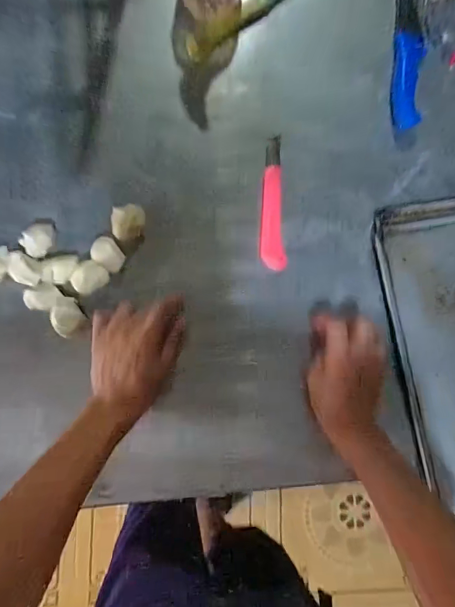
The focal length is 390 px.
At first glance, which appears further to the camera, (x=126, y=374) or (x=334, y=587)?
(x=334, y=587)

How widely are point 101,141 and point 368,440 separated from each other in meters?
0.486

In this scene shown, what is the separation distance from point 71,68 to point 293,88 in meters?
0.298

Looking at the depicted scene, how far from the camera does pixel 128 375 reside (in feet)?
1.405

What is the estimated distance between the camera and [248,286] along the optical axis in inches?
19.98

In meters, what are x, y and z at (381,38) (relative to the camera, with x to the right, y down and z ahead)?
(0.214, -0.369, 0.542)

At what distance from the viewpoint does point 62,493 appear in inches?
13.91

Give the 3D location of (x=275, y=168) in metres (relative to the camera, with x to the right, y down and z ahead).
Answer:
(0.062, -0.175, 0.507)

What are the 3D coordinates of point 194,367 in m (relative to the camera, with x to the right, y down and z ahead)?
(-0.043, 0.083, 0.506)

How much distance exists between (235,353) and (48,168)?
1.114 feet

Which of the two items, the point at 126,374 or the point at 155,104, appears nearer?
the point at 126,374

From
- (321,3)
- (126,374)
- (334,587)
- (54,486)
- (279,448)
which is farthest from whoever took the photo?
(334,587)

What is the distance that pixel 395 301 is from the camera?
501mm

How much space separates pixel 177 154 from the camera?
508 mm

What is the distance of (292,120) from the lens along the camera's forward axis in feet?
1.718

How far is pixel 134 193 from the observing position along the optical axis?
1.650ft

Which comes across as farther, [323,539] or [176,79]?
[323,539]

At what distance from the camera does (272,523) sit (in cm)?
120.8

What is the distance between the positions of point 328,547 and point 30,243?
4.141 ft

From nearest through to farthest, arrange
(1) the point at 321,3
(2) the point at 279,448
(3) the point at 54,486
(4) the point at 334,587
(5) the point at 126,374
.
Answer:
1. (3) the point at 54,486
2. (5) the point at 126,374
3. (2) the point at 279,448
4. (1) the point at 321,3
5. (4) the point at 334,587

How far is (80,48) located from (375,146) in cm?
41.4

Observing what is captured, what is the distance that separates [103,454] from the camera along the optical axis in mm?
394

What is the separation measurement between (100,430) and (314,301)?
0.302 metres
